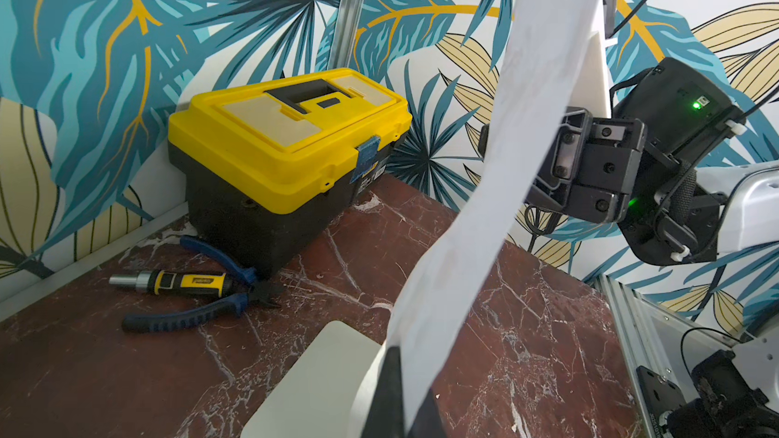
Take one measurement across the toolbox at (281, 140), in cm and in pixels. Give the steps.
True size ≈ 35.2 cm
Edges: (192, 224), (355, 72)
Size in the image = √((355 − 192)² + (224 − 72)²) = 223 px
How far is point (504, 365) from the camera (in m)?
0.441
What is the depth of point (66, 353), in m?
0.285
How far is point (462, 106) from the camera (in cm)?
66.4
